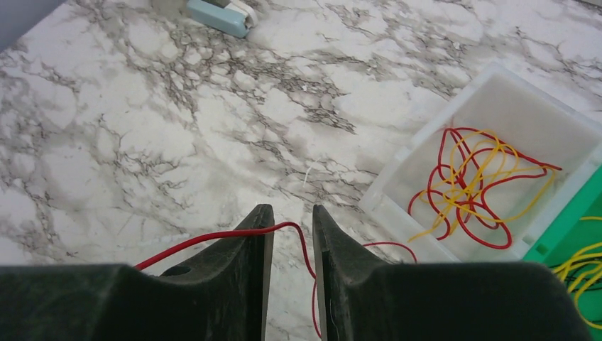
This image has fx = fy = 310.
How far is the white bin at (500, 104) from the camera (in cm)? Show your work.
Physical size ~ 18.2 cm
Opposite edges: (417, 255), (550, 97)
Apparent size = sqrt((550 - 417)**2 + (255 - 97)**2) = 207 px
Distance from the camera = focal length * physical size / apparent size = 310 * 18.2 / 207 = 27.3 cm
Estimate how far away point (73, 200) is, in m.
0.37
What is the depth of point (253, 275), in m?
0.09
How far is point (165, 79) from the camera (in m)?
0.43
